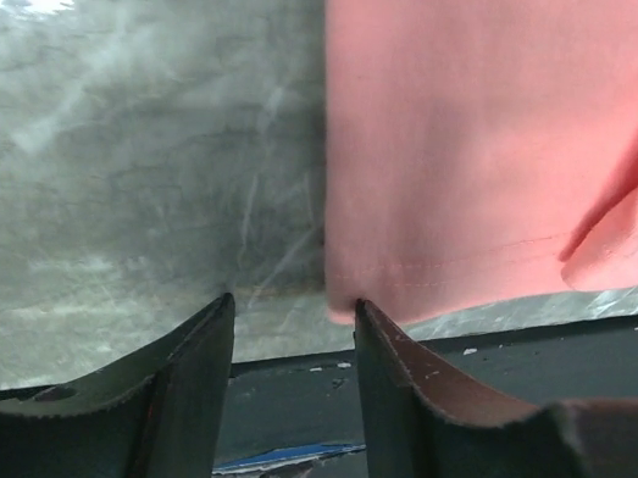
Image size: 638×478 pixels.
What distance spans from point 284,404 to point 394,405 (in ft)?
0.396

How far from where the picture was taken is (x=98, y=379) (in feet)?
0.265

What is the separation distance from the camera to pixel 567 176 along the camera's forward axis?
0.439 ft

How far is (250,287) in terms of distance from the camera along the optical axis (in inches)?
5.77

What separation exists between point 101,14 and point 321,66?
0.045 m

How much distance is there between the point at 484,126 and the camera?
0.385 feet

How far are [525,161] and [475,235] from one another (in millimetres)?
25

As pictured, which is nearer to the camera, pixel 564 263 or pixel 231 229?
pixel 231 229

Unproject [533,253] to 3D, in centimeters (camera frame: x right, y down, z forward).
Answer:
(6.7, 0.4, 15.0)

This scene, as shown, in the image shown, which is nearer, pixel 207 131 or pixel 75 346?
pixel 207 131

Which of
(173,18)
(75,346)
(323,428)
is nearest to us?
(173,18)

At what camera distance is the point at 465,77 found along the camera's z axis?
10.9cm

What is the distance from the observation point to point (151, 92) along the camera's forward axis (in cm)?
10.2

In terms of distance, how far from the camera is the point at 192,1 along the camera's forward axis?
0.092 metres

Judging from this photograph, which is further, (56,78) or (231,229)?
(231,229)

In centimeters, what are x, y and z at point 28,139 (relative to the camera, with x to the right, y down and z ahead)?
(-6.4, -2.2, 10.3)

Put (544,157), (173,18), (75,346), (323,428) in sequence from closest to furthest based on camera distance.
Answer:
(173,18)
(544,157)
(75,346)
(323,428)

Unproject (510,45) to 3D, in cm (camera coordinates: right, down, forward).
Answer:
(4.2, -4.2, 10.6)

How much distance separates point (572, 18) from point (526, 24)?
0.034 feet

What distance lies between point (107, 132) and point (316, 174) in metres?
0.050

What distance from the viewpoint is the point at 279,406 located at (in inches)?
7.52

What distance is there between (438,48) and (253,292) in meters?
0.086

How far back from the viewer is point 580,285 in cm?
14.7
